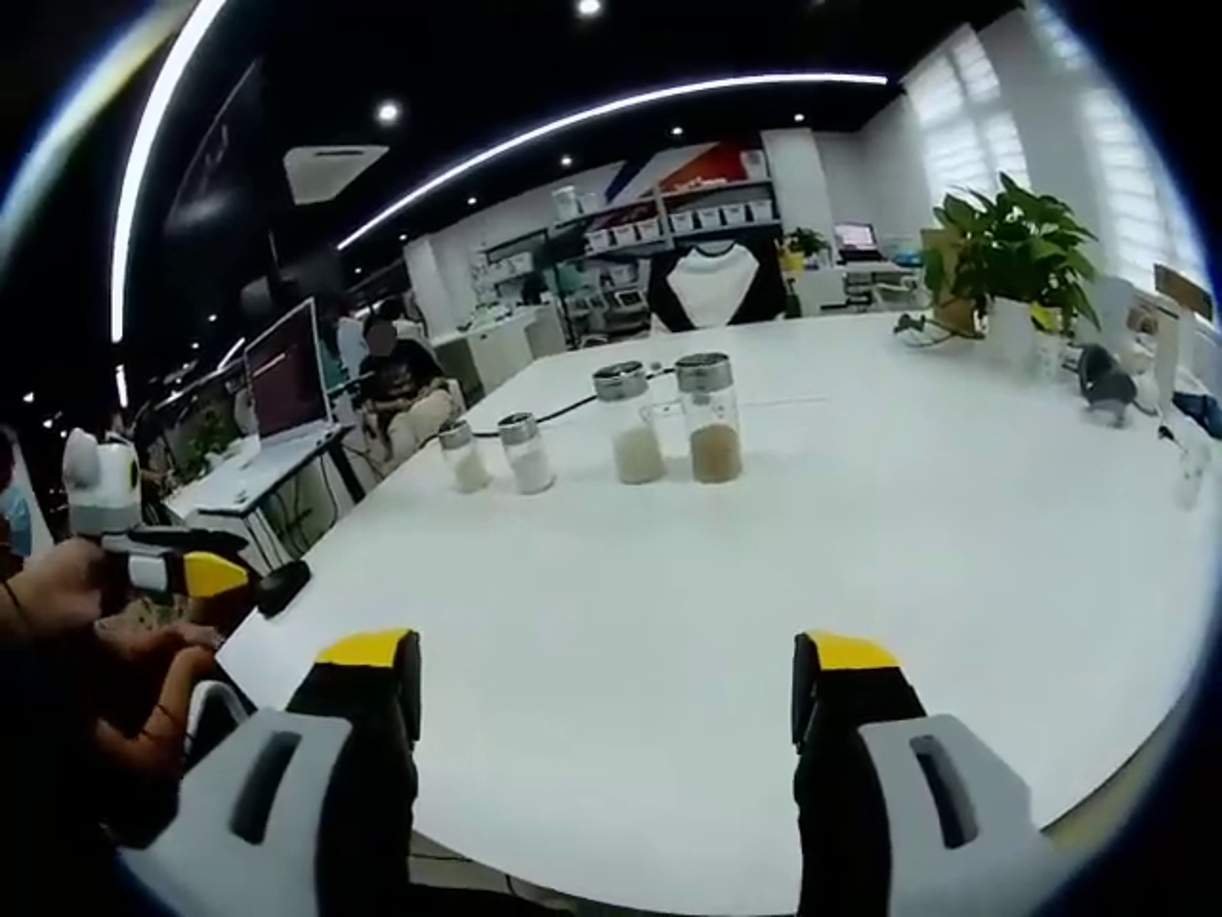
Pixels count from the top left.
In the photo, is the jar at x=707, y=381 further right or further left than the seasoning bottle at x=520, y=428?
right

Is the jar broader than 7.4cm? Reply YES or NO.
NO

